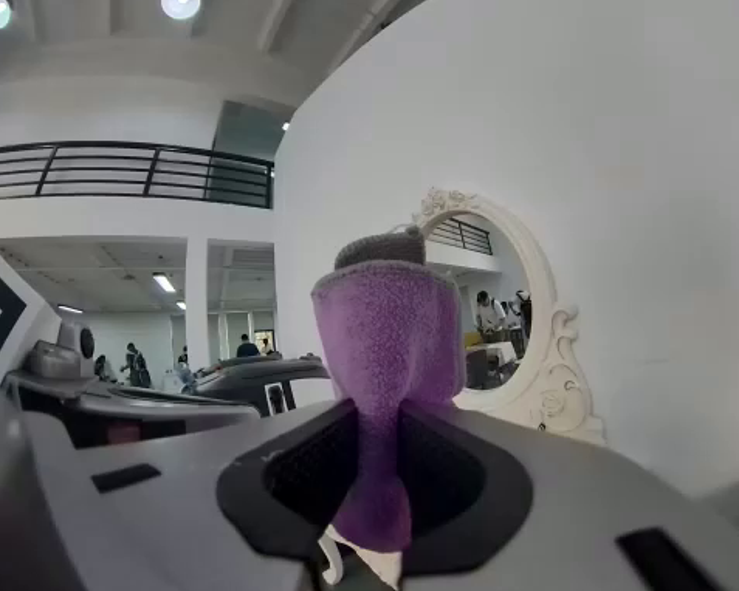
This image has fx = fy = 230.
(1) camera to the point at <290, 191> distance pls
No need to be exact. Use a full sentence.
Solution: As far as I can tell, the point at <290, 191> is 7ft from the camera.
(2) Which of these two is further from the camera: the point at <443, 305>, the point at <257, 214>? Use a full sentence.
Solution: Of the two, the point at <443, 305> and the point at <257, 214>, the farther is the point at <257, 214>.
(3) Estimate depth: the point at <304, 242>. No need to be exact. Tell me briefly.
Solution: The point at <304, 242> appears at a camera distance of 6ft.
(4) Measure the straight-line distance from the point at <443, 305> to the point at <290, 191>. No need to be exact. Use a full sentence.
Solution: Taking depth into account, the point at <443, 305> and the point at <290, 191> are 8ft apart.
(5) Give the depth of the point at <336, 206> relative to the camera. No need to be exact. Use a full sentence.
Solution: From where the picture was taken, the point at <336, 206> is about 4ft away.
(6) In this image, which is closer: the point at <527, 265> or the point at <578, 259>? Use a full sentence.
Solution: Weighing the point at <527, 265> against the point at <578, 259> for camera distance, the nearer is the point at <578, 259>.
